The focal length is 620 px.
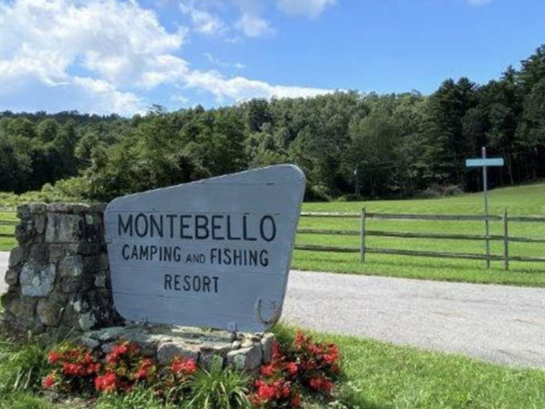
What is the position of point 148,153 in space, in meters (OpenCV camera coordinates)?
(-11.23, -4.64, 55.06)

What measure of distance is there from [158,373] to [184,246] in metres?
1.04

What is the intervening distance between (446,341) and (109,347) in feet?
12.4

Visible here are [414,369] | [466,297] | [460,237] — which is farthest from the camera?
[460,237]

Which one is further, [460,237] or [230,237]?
[460,237]

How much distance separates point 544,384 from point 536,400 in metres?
0.51

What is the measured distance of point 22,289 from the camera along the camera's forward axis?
537cm

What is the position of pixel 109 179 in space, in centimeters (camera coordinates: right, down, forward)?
(-1313, -201, 4874)

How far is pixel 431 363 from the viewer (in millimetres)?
5677

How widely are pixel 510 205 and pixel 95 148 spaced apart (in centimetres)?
3455

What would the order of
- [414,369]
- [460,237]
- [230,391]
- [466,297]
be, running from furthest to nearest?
[460,237], [466,297], [414,369], [230,391]

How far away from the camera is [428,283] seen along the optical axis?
1145 cm

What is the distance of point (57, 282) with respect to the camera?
17.4 feet

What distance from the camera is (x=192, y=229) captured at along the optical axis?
506 centimetres

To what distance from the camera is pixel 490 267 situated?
13.7 m

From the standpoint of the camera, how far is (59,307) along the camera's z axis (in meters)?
5.29

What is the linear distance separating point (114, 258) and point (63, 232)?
0.51 meters

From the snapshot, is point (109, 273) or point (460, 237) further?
point (460, 237)

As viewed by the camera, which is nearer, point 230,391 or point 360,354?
point 230,391

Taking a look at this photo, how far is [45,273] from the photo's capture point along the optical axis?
5.29 meters

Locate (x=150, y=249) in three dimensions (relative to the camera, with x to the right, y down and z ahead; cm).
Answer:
(-105, 39, 526)

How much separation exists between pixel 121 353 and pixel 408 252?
10087 millimetres

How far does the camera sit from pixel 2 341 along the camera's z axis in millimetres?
5270
